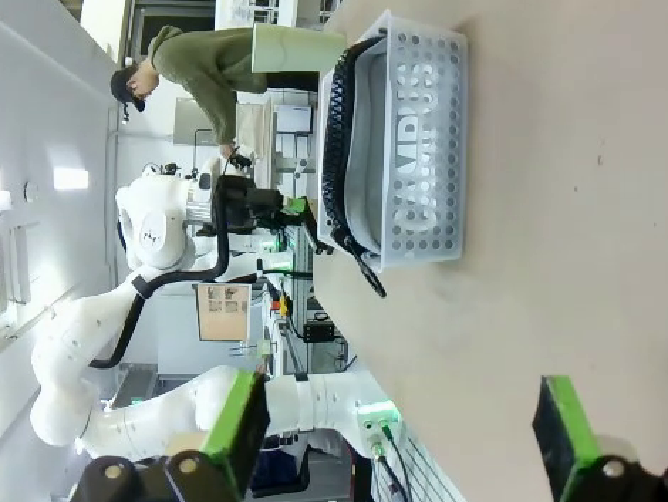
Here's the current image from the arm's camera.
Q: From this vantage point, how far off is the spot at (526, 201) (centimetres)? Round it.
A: Around 33 centimetres
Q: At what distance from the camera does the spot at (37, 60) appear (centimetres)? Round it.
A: Around 294 centimetres
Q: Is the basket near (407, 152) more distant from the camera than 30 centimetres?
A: Yes
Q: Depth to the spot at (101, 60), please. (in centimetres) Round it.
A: Around 422 centimetres
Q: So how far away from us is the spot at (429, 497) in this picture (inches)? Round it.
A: Around 31 inches
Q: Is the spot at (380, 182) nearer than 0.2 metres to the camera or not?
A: No
